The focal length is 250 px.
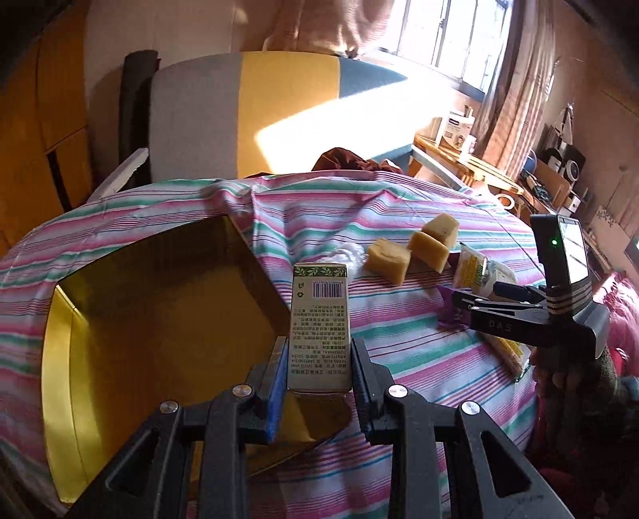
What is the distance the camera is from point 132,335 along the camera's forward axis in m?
0.215

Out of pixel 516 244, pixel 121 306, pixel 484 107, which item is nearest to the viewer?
pixel 121 306

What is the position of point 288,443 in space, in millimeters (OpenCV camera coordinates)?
(-25, 140, 174)

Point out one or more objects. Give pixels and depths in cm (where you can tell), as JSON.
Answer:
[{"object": "gold-lined box", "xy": [64, 359]}, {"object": "green carton", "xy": [319, 325], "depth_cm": 11.4}]

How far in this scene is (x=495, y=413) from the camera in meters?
0.197

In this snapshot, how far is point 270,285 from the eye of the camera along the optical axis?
0.744 feet

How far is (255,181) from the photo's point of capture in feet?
1.646

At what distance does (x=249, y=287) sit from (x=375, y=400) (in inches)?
9.31

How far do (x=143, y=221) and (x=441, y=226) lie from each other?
52.1 cm

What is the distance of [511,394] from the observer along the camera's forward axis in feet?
0.698

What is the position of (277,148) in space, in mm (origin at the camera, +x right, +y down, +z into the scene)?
(-157, -508, 849)

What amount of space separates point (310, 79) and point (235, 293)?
888 mm

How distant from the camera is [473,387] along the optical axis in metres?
0.222

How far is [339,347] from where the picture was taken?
0.354 feet

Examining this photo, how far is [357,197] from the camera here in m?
0.452

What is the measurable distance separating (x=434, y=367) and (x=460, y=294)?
8.5cm

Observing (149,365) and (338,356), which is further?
(149,365)

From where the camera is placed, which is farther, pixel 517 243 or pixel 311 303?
pixel 517 243
